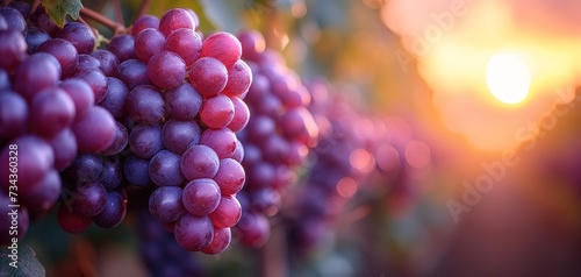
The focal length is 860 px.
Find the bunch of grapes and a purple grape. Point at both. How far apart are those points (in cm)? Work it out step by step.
Bunch of grapes: pixel (271, 136), depth ≈ 55.5 cm
Purple grape: pixel (51, 112), depth ≈ 36.1 cm
Gap across the image ≈ 8.8 cm
Depth gap = 55.5 − 36.1 = 19.4 cm
Total distance = √(gap across the image² + depth gap²) = √(8.8² + 19.4²) = 21.3 cm
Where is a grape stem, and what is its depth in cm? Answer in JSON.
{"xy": [102, 20], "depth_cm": 46.3}
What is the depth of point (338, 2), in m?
0.780
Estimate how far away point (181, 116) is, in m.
0.414
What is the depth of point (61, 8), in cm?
40.6
